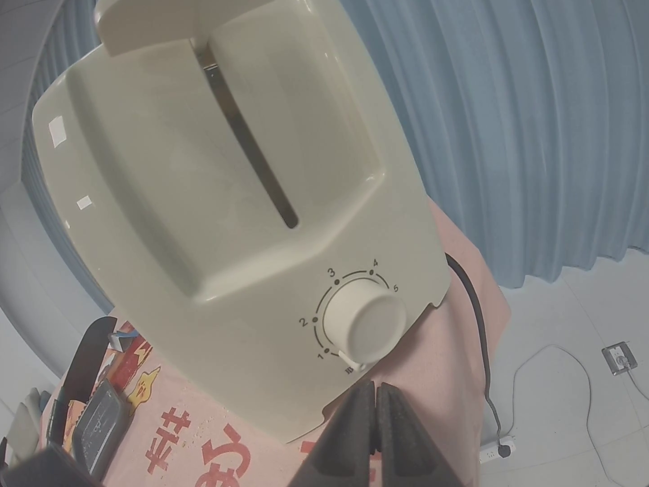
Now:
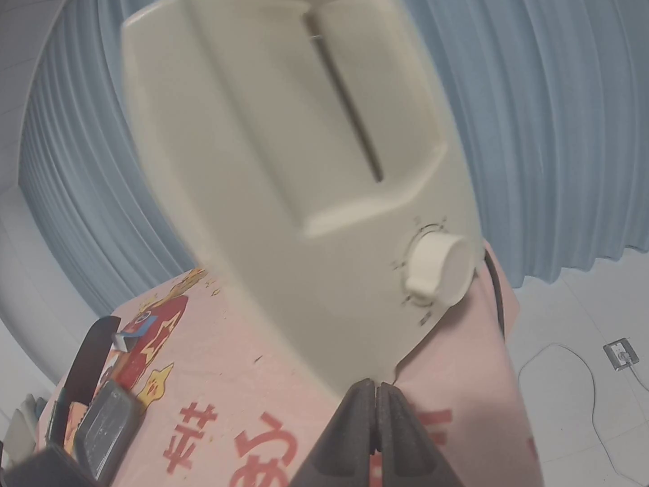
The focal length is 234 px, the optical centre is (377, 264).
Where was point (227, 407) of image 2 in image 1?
[198, 416]
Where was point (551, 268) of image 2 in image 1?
[552, 268]
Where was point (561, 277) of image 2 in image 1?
[562, 276]
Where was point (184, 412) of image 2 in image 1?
[164, 417]
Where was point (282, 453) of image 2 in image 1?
[237, 465]
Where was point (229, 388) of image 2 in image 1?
[202, 397]
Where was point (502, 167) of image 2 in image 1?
[502, 164]
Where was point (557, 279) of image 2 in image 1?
[558, 278]
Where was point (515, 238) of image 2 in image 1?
[515, 237]
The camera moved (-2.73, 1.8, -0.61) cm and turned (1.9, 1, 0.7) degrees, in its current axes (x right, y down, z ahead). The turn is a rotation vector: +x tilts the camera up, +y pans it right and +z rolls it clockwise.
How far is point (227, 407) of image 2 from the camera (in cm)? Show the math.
Same point in image 1: (198, 416)
Lens distortion: too large to triangulate
Depth by eye ≈ 11.8 cm
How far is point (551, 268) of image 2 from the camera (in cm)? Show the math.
Same point in image 1: (552, 268)
Lens distortion: too large to triangulate
Depth by eye ≈ 94.5 cm
